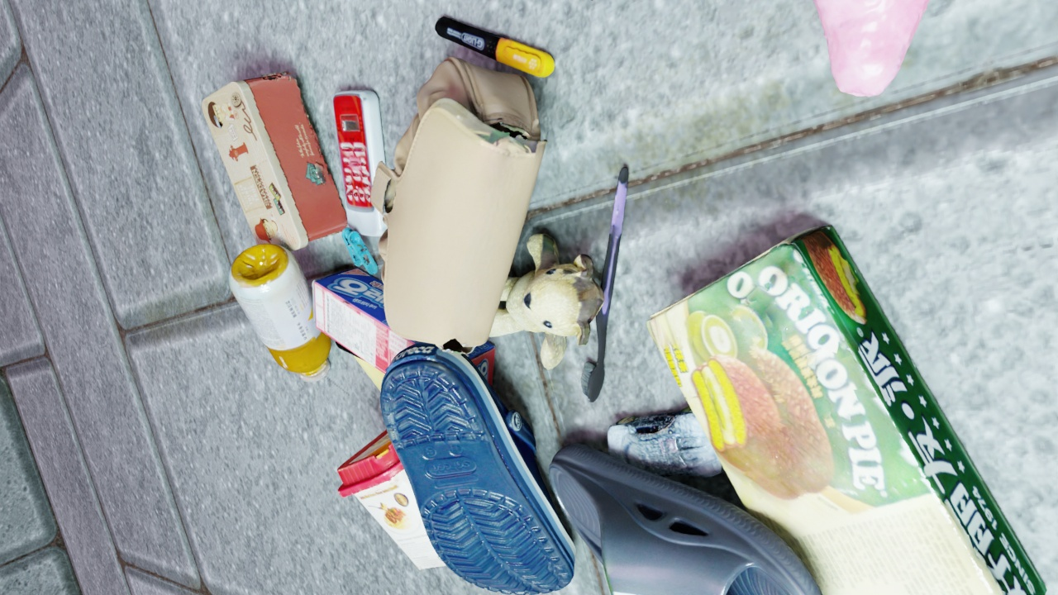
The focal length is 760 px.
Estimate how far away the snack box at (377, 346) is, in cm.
71.6
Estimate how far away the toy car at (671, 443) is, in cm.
55.1
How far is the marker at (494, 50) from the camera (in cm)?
57.4
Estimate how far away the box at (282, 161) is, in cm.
77.0
